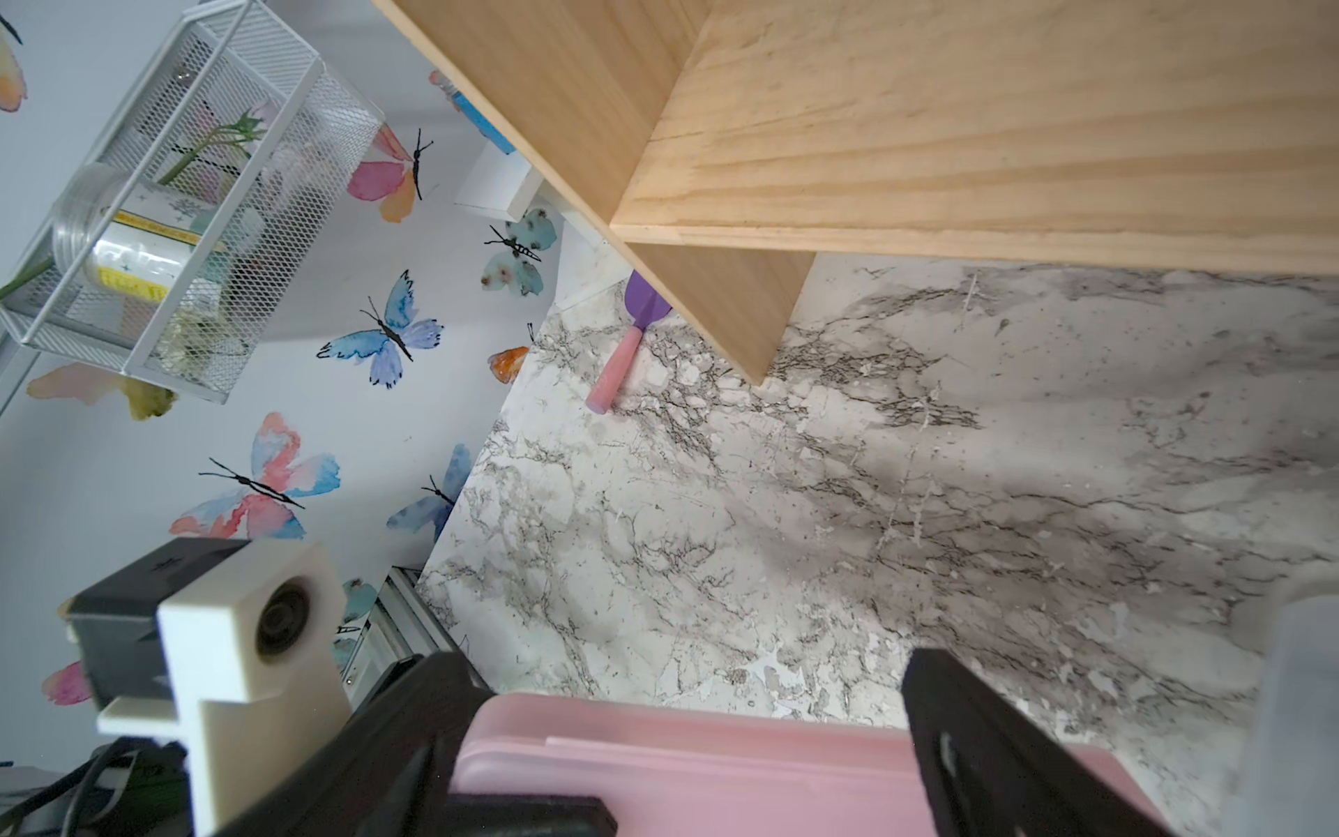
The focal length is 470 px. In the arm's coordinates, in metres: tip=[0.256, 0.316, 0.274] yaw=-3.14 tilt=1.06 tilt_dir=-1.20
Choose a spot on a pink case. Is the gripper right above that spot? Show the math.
Pink case: pixel (704, 774)
Where the gripper would land: (904, 683)
Offset right in the picture ≈ -0.015 m
Offset up in the picture ≈ -0.020 m
Picture right, in the arm's axes = (cos(yaw), sin(yaw)) = (cos(-3.14), sin(-3.14)) = (-1.000, -0.002)
Picture up, in the arm's axes = (-sin(yaw), cos(yaw)) = (0.002, -1.000)
Move = offset right × picture right + offset up × picture up = -0.015 × (-1.000, -0.002) + (-0.020) × (0.002, -1.000) = (0.015, 0.020) m
Goal = tip + move = (0.256, 0.316) + (0.015, 0.020) = (0.271, 0.336) m
Distance to move = √(0.015² + 0.020²) = 0.025 m
Lined up (within 0.02 m)? 0.025 ≥ 0.02, so no
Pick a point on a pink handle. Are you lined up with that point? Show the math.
Pink handle: pixel (616, 370)
Where the gripper would land: (904, 683)
Offset right in the picture ≈ -0.231 m
Offset up in the picture ≈ 0.279 m
Picture right, in the arm's axes = (cos(yaw), sin(yaw)) = (cos(-3.14), sin(-3.14)) = (-1.000, -0.002)
Picture up, in the arm's axes = (-sin(yaw), cos(yaw)) = (0.002, -1.000)
Move = offset right × picture right + offset up × picture up = -0.231 × (-1.000, -0.002) + 0.279 × (0.002, -1.000) = (0.232, -0.279) m
Goal = tip + move = (0.256, 0.316) + (0.232, -0.279) = (0.488, 0.037) m
Distance to move = √(0.232² + (-0.279)²) = 0.363 m
Lined up (within 0.02 m)? 0.363 ≥ 0.02, so no
